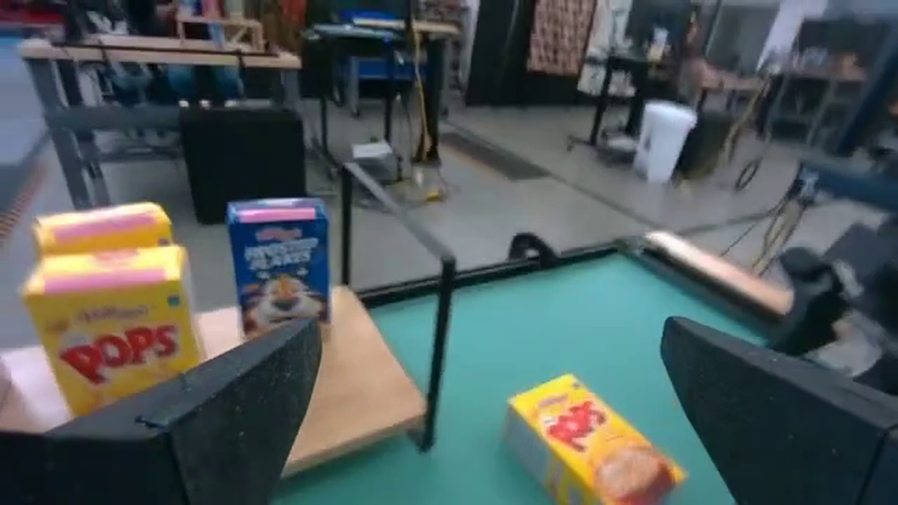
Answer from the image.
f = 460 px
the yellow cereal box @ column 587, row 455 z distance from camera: 33.0 cm.
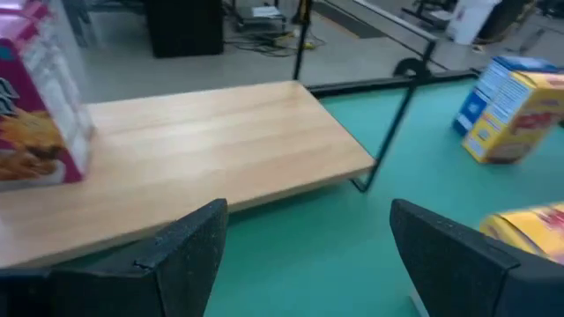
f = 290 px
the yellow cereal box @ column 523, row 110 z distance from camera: 34.6 cm.
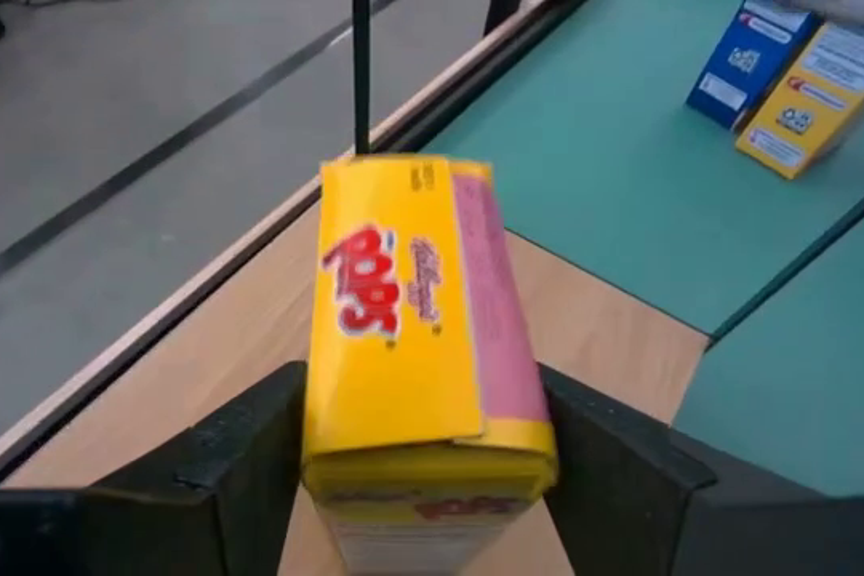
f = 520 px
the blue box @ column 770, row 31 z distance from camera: 32.5 cm.
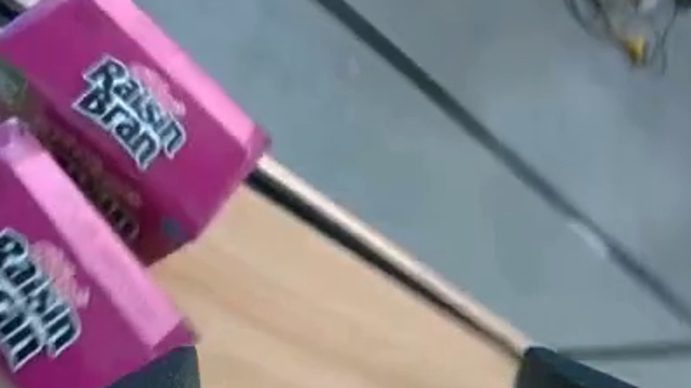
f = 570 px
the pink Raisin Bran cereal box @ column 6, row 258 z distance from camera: 13.0 cm.
